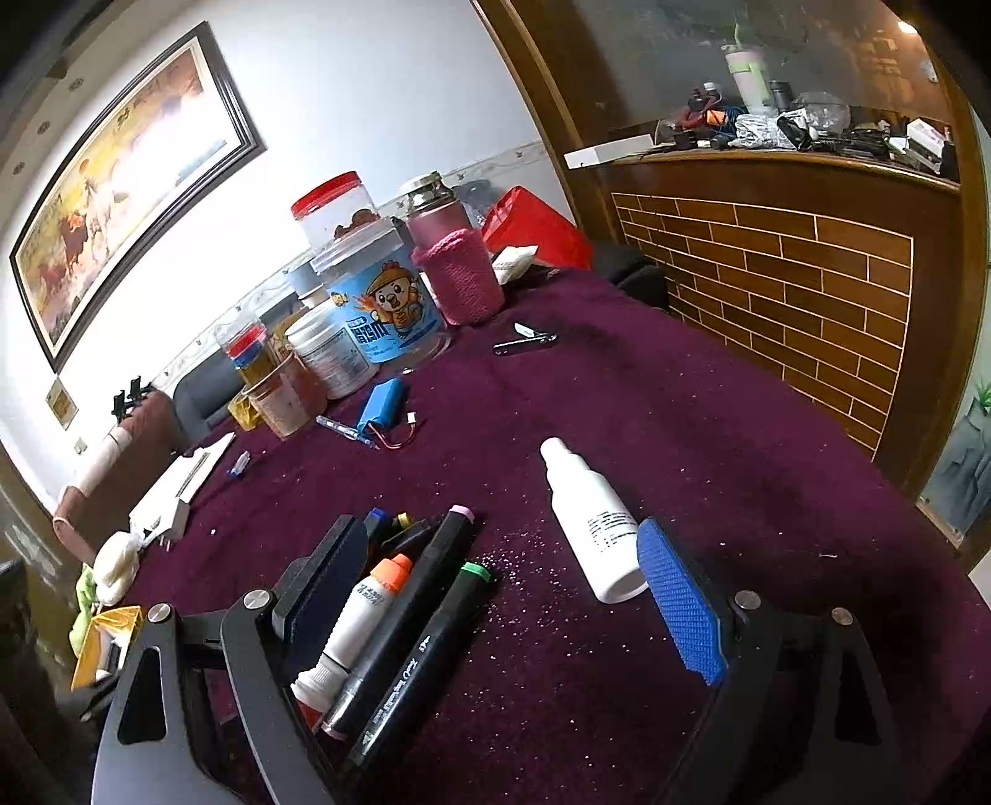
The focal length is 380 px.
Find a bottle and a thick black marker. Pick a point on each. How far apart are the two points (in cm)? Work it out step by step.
Bottle: at (596, 524), depth ~ 14.8 cm
Thick black marker: at (435, 568), depth ~ 18.0 cm
Offset across the image ~ 7.9 cm
Depth offset = 18.0 - 14.8 = 3.2 cm
Distance = sqrt(offset across the image**2 + depth offset**2) = sqrt(7.9**2 + 3.2**2) = 8.5 cm
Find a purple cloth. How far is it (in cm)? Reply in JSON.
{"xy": [573, 700], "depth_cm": 11.6}
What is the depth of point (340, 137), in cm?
119.4
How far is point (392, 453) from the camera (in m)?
0.299
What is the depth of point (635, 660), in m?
0.119
